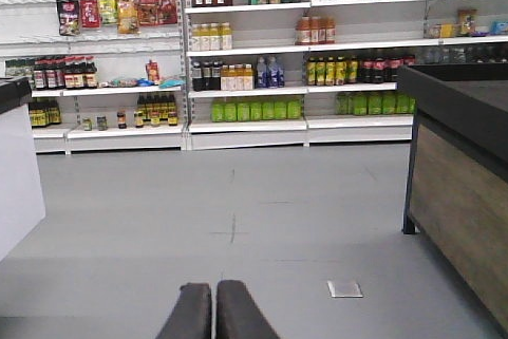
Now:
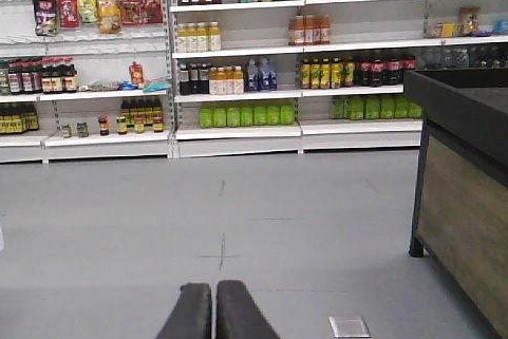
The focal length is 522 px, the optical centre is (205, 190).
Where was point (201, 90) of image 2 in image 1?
[213, 86]
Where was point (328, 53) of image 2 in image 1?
[333, 52]
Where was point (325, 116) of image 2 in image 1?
[330, 112]
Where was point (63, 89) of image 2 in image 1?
[85, 85]
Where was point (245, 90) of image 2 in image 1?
[255, 86]
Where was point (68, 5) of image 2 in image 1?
[89, 7]
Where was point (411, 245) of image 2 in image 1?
[404, 224]
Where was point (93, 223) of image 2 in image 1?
[115, 205]
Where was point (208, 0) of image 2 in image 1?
[220, 2]
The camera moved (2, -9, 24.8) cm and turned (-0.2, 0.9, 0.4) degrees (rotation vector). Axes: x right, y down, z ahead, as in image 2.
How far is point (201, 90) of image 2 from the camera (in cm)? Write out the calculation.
In image 1: (213, 86)
Lens distortion: small
With the camera's turn undone = (213, 86) rotated by (0.2, -0.9, -0.4) degrees = (204, 84)
Shift in y = 84 - 90 = -6 px, too small to triangulate
Depth ≈ 377.5 cm
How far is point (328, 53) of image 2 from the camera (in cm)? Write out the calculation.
In image 1: (333, 52)
Lens distortion: small
With the camera's turn undone = (333, 52) rotated by (0.2, -0.9, -0.4) degrees = (323, 50)
Shift in x = 323 - 328 = -5 px, too small to triangulate
Depth ≈ 374.6 cm
